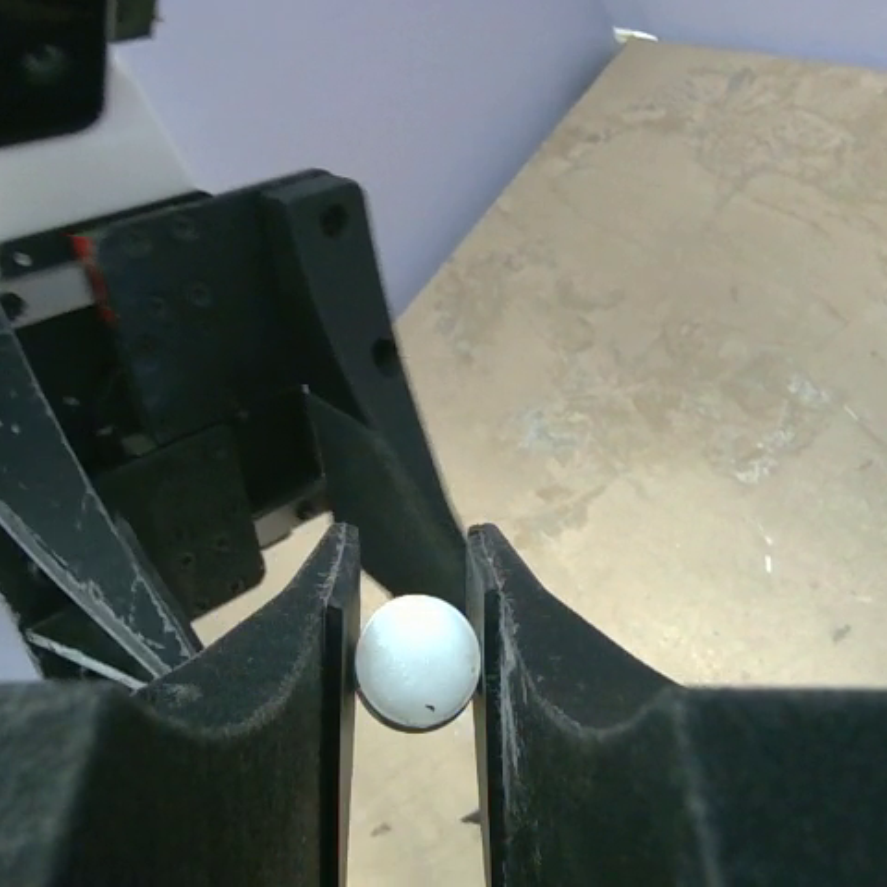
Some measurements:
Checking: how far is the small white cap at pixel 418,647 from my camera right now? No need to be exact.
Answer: around 4 inches
